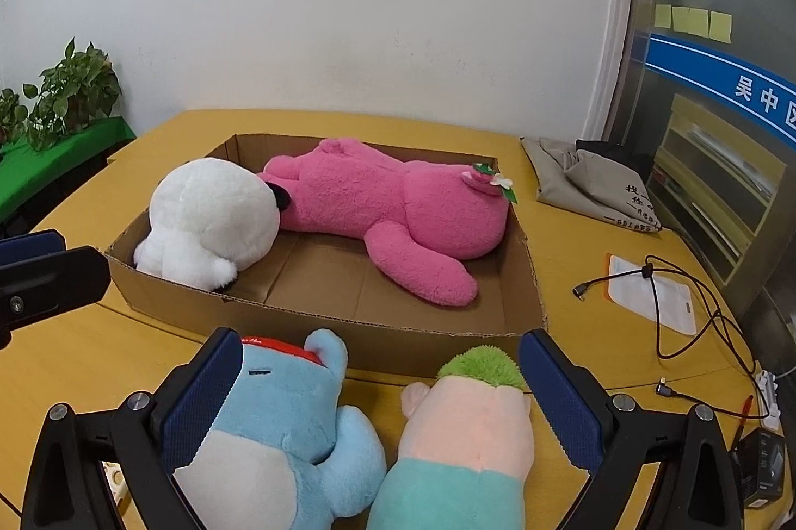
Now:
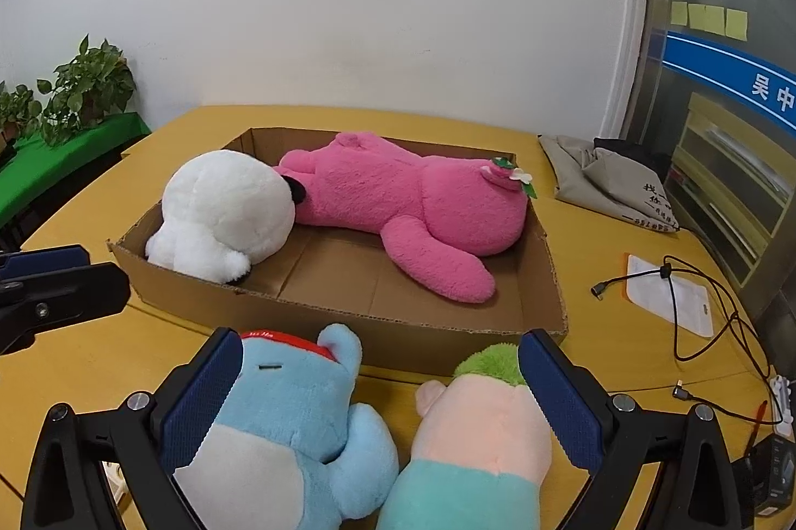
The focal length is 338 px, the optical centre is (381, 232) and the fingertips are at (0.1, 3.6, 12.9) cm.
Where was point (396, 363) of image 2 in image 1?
[381, 366]
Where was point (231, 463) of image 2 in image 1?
[226, 465]
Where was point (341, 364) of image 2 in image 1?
[328, 368]
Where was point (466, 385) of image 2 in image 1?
[449, 386]
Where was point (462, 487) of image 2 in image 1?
[448, 484]
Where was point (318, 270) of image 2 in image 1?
[303, 276]
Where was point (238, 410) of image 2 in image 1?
[231, 414]
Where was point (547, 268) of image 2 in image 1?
[527, 271]
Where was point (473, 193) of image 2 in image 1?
[455, 198]
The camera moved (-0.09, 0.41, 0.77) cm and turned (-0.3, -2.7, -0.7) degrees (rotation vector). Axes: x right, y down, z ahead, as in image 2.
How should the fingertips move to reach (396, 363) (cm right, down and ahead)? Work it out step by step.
In image 1: (381, 366)
Lens distortion: small
Without the rotation = (381, 366) rotated by (0.3, 2.7, 0.7) degrees = (395, 364)
Shift in x = 395 - 396 = -1 px, too small to triangulate
Depth ≈ 27.4 cm
Right of the camera ≈ 1.3 cm
Down from the camera ≈ 11.2 cm
Offset = (right, down, depth) - fingertips = (1.3, 11.2, 27.4) - (0.1, 3.6, 12.9) = (1.2, 7.6, 14.5) cm
Would closing now pinch that exact spot? no
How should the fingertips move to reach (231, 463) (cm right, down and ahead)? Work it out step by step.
In image 1: (226, 465)
Lens distortion: too large to triangulate
Depth ≈ 13.7 cm
Right of the camera ≈ -8.1 cm
Down from the camera ≈ 12.4 cm
Offset = (right, down, depth) - fingertips = (-8.1, 12.4, 13.7) - (0.1, 3.6, 12.9) = (-8.2, 8.8, 0.8) cm
Would closing now pinch that exact spot? no
